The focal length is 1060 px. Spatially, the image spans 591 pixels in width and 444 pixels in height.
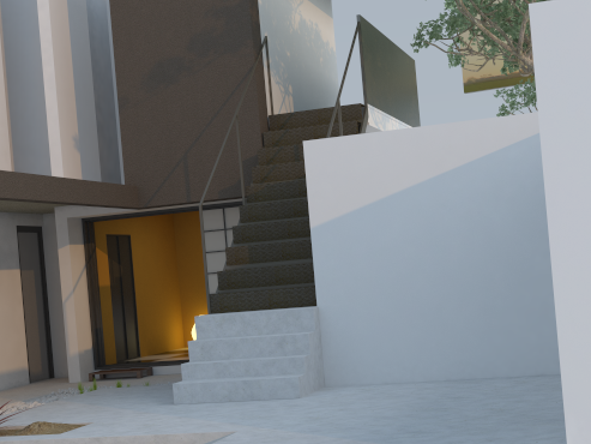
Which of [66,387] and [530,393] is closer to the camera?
[530,393]

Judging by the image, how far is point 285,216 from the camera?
36.0 ft

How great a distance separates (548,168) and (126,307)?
10.1 meters

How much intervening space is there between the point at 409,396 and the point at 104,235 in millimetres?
6791

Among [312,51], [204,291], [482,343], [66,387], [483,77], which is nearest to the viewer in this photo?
[482,343]

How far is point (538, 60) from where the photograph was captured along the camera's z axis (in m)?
5.10

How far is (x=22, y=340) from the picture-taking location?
529 inches

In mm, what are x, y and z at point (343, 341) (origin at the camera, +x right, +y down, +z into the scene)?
(436, 1080, 9531)

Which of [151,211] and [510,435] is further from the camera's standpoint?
[151,211]

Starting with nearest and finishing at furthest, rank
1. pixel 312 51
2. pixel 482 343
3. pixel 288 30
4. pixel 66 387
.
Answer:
pixel 482 343 → pixel 66 387 → pixel 288 30 → pixel 312 51

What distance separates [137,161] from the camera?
41.2 feet

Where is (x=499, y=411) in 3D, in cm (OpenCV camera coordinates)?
(139, 128, 711)

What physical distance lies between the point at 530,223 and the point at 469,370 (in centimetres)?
138

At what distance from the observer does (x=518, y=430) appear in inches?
247

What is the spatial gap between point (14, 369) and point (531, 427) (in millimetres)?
8492

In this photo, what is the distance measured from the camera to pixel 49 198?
10657 millimetres

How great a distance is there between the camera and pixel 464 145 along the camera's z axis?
9.23 m

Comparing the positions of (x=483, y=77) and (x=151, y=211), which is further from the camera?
(x=483, y=77)

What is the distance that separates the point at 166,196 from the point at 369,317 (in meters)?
3.86

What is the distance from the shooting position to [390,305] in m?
9.40

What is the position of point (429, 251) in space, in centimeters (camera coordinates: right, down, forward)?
(119, 26, 930)

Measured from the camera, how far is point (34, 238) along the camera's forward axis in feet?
46.1

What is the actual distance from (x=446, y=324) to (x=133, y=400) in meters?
3.01
